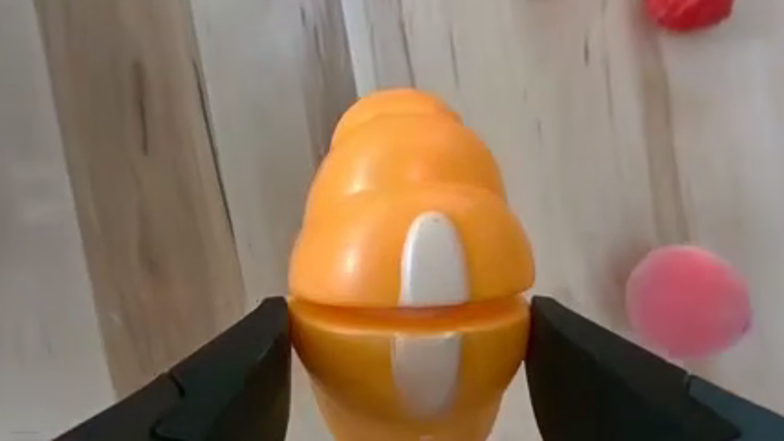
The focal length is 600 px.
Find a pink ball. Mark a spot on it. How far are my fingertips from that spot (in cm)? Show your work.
Where the fingertips would meet: pixel (419, 330), depth ≈ 11.0 cm
Pink ball: pixel (687, 302), depth ≈ 16.8 cm
Ahead = object depth - fingertip depth = 16.8 - 11.0 = 5.8 cm
Right of the fingertips ≈ 8.2 cm
Down from the fingertips ≈ 0.3 cm
Total distance = √(ahead² + right² + down²) = √(5.8² + 8.2² + 0.3²) = 10.0 cm
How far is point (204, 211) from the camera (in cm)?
17.8
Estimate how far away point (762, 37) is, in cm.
19.1
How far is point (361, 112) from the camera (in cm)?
11.2
